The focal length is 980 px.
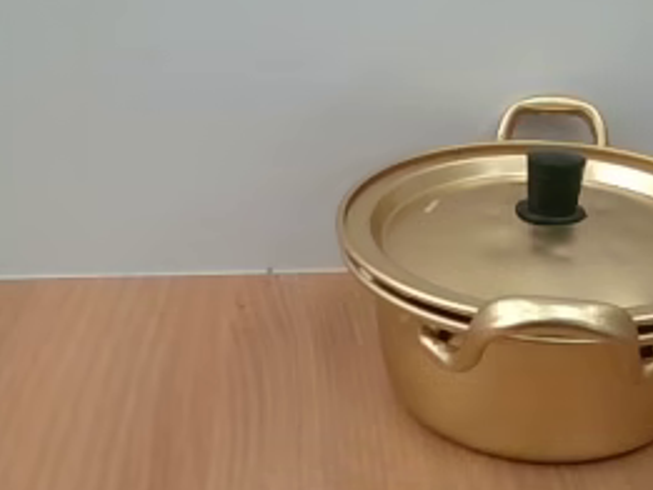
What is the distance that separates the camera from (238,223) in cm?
50.1

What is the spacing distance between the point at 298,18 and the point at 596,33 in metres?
0.14

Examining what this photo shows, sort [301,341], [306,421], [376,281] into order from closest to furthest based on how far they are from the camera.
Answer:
[376,281] < [306,421] < [301,341]

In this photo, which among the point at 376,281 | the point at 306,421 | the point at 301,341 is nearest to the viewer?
the point at 376,281

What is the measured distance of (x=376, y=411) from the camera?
0.40m

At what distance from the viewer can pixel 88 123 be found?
480 mm

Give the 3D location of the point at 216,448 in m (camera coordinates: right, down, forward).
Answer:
(-0.042, 0.079, 0.377)

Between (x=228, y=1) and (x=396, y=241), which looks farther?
(x=228, y=1)

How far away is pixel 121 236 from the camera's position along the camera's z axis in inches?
19.87

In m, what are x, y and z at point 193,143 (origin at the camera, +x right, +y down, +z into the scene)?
(-0.062, -0.048, 0.482)

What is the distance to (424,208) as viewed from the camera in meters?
0.41

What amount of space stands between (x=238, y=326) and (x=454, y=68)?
15.9 cm

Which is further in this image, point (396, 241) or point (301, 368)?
point (301, 368)

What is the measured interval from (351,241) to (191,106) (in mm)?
142

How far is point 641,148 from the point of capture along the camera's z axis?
0.48 meters

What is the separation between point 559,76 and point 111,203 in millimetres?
228

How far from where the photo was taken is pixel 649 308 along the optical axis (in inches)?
12.30

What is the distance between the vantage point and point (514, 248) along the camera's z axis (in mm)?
359

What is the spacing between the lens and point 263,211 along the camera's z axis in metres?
0.50

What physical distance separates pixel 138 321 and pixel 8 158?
3.99 inches

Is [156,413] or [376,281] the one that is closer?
[376,281]

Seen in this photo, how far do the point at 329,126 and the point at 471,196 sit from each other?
9.8cm

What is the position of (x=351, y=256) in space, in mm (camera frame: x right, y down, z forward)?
(10, 4, 362)
